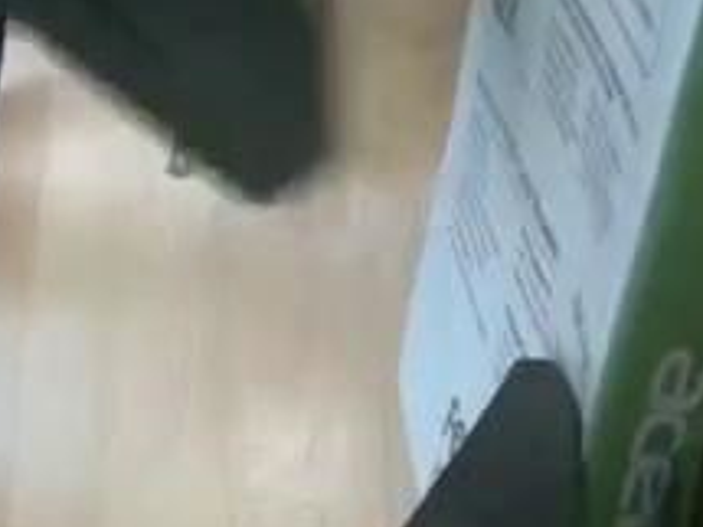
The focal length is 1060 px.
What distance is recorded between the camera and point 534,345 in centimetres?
10.5

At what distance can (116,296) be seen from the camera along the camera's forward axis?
0.953 ft

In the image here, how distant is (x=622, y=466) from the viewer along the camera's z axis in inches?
3.02

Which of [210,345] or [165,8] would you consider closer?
[165,8]

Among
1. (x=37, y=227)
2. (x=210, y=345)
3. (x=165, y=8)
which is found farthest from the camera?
(x=37, y=227)

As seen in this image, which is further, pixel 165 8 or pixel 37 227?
pixel 37 227

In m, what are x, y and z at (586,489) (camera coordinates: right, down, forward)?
(0.016, 0.016, 0.073)

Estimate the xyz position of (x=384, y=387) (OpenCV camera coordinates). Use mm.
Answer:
(7, 22, 198)

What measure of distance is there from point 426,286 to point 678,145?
0.314 feet

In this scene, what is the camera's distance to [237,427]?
0.230 metres

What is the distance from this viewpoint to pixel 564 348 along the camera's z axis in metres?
0.094

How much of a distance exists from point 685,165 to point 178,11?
0.066 metres

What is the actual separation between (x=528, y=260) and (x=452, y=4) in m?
0.120

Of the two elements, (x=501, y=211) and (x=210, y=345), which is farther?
(x=210, y=345)

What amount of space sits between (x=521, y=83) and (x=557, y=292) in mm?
29

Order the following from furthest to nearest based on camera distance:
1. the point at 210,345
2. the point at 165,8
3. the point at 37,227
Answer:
the point at 37,227 → the point at 210,345 → the point at 165,8

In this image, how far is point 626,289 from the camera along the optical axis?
3.07 inches

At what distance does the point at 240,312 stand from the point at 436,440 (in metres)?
0.097

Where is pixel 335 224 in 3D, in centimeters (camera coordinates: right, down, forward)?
(-0.2, -0.8, 22.5)

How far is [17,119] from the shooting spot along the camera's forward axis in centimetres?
38.5

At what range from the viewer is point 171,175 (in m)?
0.287

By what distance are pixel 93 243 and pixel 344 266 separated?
11.5 centimetres

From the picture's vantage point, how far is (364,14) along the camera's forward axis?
0.240 m
